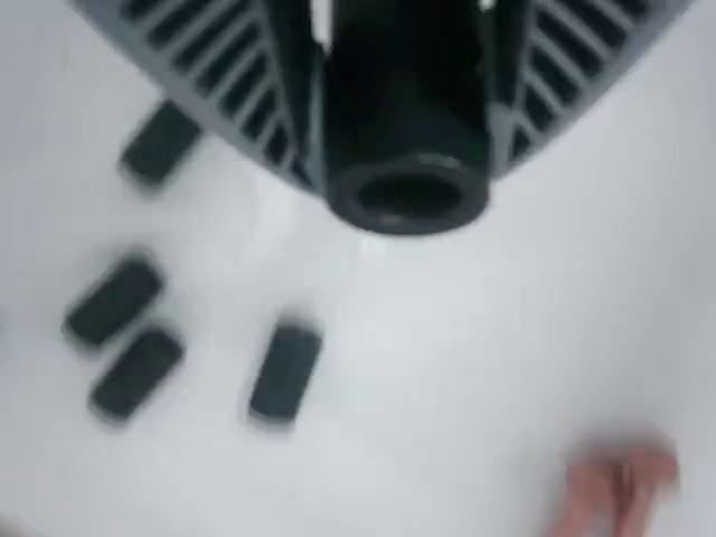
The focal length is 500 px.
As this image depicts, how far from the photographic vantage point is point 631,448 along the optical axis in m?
0.302

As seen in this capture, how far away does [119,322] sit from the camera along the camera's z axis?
324 mm

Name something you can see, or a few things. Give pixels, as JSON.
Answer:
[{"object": "black cylindrical sleeve", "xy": [408, 157]}]

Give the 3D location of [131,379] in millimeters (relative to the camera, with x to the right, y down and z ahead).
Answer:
(-146, 68, 309)

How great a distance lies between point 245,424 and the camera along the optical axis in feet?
1.070

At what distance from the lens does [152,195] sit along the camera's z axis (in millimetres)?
368

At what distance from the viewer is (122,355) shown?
317mm

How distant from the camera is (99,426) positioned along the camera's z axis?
0.335 metres

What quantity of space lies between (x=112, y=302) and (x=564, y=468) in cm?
29.7

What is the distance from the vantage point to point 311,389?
0.327 meters

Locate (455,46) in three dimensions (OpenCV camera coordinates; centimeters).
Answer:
(1.4, -3.8, 8.5)

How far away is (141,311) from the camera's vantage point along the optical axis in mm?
335

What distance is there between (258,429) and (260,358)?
0.045m
